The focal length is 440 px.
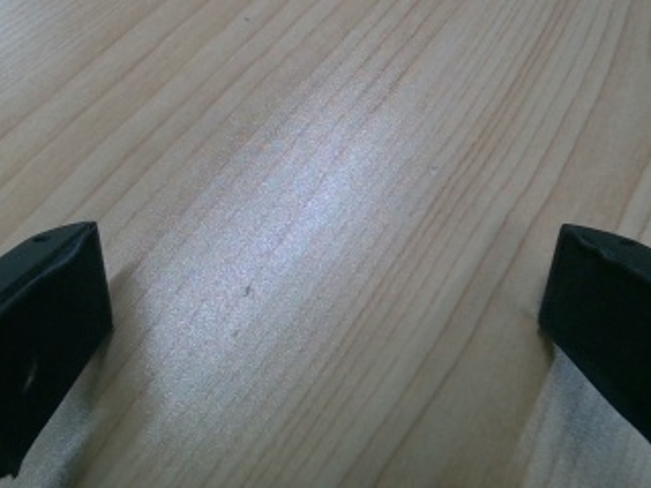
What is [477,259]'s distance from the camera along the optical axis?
10.6 centimetres

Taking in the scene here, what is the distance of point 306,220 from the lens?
0.349ft

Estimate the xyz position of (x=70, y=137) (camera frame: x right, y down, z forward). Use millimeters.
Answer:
(-66, -28, 110)

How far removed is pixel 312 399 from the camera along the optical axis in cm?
9.1

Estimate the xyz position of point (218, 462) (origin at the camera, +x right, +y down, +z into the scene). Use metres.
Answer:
(-0.021, 0.043, 0.085)

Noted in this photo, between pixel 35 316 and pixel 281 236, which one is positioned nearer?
pixel 35 316

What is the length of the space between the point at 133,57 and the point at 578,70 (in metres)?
0.128

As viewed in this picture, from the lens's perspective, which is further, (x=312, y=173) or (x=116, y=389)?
(x=312, y=173)

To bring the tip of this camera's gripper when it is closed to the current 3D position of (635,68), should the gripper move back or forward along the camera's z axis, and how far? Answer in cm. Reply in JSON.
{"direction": "forward", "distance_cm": 2.2}

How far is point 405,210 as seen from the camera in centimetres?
11.0

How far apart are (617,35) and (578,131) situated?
4.1cm

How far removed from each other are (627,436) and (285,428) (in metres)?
0.070

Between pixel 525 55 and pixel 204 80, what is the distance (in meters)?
0.094

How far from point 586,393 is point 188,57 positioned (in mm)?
129

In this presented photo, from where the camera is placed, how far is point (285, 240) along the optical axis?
0.104 meters

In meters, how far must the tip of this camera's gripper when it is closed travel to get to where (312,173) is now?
0.021

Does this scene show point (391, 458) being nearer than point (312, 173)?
Yes

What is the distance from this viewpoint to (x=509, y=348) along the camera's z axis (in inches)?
3.88

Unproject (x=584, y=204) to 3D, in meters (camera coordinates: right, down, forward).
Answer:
(0.065, -0.010, 0.114)

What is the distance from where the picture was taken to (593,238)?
8.0 cm

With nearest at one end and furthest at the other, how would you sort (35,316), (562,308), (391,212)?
(35,316)
(562,308)
(391,212)

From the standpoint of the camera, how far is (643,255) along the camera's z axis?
7.4 cm

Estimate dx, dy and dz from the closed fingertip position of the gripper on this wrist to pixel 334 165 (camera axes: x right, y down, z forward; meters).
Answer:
(0.000, -0.022, 0.001)

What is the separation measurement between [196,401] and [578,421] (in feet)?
0.259

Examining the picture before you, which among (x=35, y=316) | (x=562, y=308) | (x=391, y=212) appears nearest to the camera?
(x=35, y=316)

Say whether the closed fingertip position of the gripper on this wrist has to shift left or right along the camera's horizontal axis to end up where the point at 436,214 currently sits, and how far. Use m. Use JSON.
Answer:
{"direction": "right", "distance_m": 0.024}

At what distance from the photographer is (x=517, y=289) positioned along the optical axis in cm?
10.4
